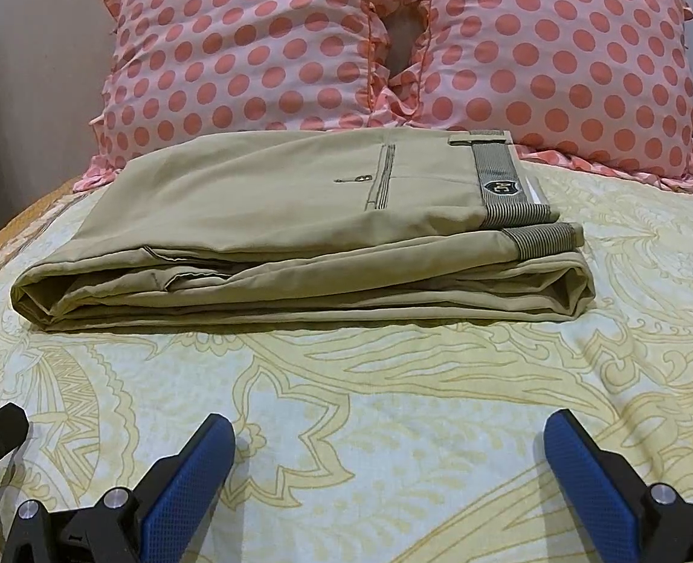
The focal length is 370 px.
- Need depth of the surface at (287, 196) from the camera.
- 9.9 inches
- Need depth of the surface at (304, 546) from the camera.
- 3.7 inches
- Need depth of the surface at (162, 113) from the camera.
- 18.1 inches
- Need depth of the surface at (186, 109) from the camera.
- 17.9 inches
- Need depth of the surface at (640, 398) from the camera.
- 4.4 inches
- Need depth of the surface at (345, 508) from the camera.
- 4.1 inches
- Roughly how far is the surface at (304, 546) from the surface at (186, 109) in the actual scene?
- 21.0 inches
